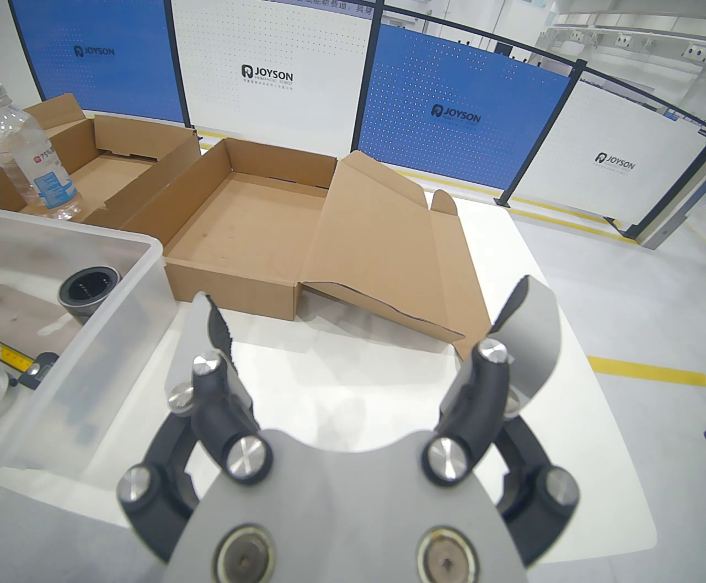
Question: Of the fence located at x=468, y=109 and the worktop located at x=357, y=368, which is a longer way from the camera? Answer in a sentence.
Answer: Of the pair the fence located at x=468, y=109 and the worktop located at x=357, y=368, the one farther out is the fence.

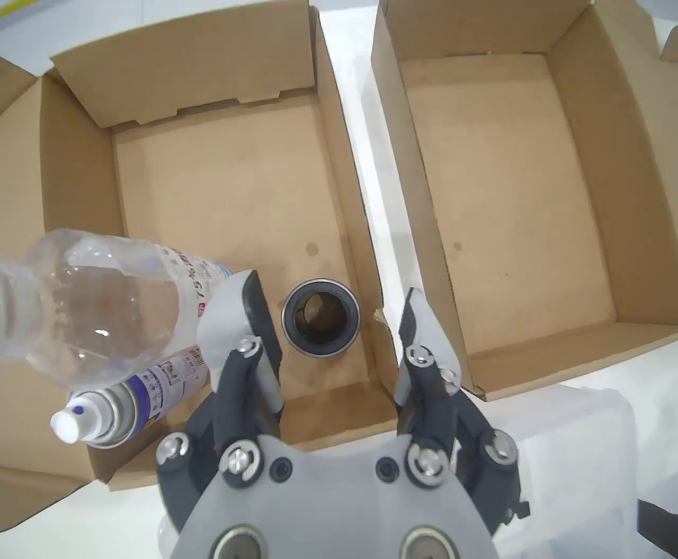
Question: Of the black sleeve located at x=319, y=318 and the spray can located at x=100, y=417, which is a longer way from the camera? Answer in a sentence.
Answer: Of the pair the black sleeve located at x=319, y=318 and the spray can located at x=100, y=417, the one farther out is the black sleeve.

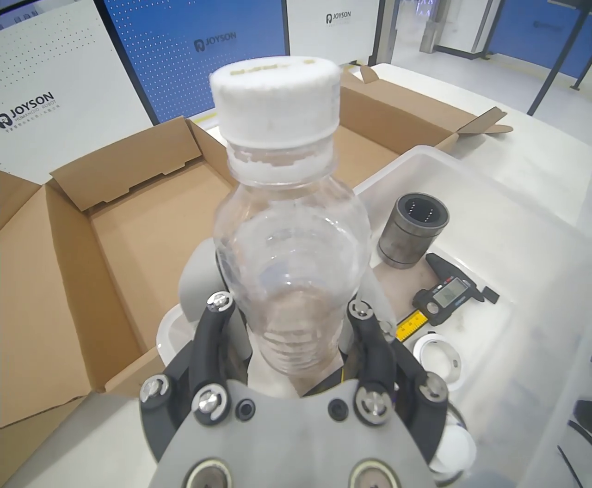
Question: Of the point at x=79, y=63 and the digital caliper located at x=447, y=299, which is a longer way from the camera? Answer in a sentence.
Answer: Of the pair the point at x=79, y=63 and the digital caliper located at x=447, y=299, the one farther out is the point at x=79, y=63.

